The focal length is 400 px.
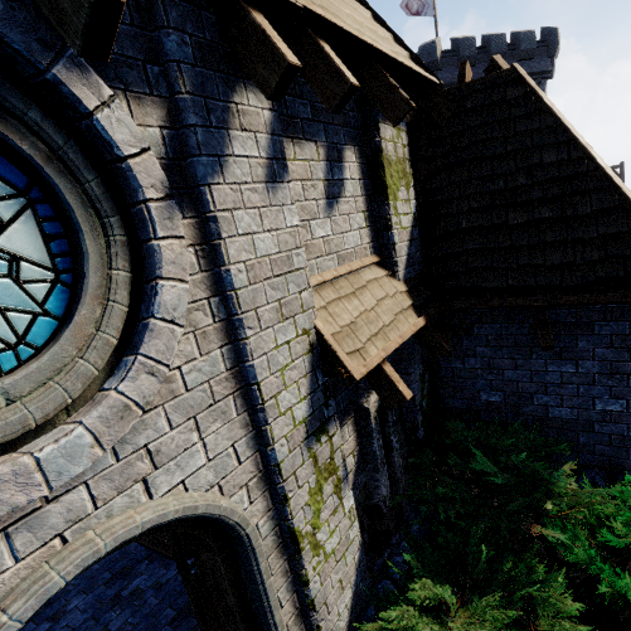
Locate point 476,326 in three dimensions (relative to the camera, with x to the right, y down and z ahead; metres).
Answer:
(2.50, 0.19, 6.09)

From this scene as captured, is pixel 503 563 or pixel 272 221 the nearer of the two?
pixel 272 221

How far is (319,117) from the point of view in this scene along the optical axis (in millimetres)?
4379

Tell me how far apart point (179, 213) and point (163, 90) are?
30.5 inches

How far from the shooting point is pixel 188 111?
110 inches

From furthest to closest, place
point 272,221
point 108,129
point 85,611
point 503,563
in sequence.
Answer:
1. point 85,611
2. point 503,563
3. point 272,221
4. point 108,129

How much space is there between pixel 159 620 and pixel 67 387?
14.3 feet

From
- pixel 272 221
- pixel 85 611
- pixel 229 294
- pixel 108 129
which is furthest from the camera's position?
pixel 85 611

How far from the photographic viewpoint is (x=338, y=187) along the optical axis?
15.2ft

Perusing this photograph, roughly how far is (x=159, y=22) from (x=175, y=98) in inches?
16.7

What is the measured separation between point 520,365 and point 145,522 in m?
5.41

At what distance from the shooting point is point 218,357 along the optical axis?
3.02 meters

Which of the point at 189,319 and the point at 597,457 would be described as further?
the point at 597,457

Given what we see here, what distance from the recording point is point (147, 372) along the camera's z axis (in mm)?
2526

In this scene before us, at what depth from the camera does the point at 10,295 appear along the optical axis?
2.25m

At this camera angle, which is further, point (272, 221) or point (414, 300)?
point (414, 300)

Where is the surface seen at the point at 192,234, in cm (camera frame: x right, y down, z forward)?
(-84, -55, 289)

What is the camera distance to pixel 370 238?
5.24 metres

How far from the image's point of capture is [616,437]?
536 centimetres

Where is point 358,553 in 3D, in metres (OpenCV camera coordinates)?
(0.48, 2.68, 4.33)

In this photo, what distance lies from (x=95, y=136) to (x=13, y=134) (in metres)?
0.38

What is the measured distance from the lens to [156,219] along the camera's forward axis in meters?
2.63

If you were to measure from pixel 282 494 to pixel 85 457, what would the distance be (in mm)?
1707
